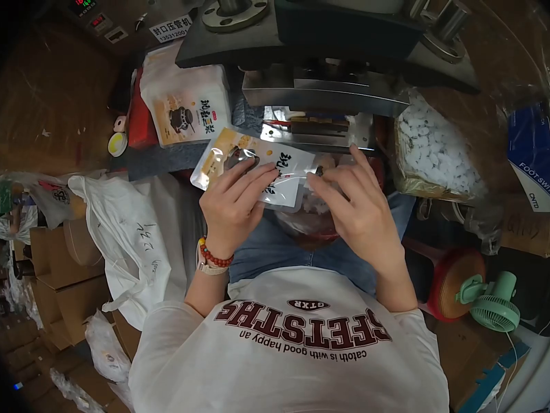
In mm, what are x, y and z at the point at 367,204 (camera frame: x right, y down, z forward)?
(88, -2, 189)

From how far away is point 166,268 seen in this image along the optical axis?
1.439 feet

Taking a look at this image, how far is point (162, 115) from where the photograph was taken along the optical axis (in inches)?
14.23

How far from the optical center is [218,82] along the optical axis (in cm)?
31.7

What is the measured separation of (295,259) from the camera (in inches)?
20.27

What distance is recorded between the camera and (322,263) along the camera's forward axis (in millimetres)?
502

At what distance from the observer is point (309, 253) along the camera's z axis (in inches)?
20.68

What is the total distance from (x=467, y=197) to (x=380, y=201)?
0.821 feet

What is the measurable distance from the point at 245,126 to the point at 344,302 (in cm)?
35.4

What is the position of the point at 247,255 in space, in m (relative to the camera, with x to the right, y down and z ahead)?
(-0.068, 0.118, 0.504)

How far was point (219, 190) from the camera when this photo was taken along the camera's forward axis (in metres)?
0.256

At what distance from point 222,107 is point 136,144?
206mm

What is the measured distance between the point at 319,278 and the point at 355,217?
0.185 meters

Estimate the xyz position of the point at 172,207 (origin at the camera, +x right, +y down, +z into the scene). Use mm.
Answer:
(-280, 1, 530)

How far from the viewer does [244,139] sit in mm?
309

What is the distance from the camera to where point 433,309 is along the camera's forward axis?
586 mm

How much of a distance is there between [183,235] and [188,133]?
330mm

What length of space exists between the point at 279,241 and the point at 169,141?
35.0 cm
